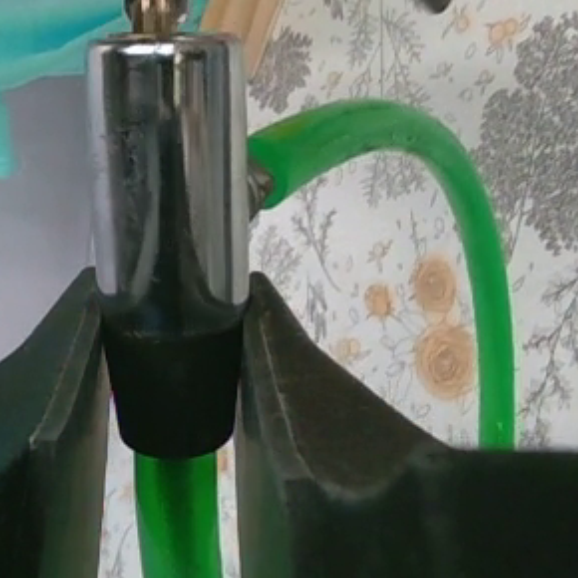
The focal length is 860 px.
Q1. Confirm or deny: the cylinder near (170, 198) is wider than 1.2 inches. Return JSON.
A1. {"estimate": false}

Q2. Please report the distance between the lens and the cylinder near (170, 198). (in inches) Return JSON.
A2. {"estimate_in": 4.3}

Q3. Before I go further, how long is the cylinder near (170, 198), in inches? Return JSON.
A3. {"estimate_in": 1.5}

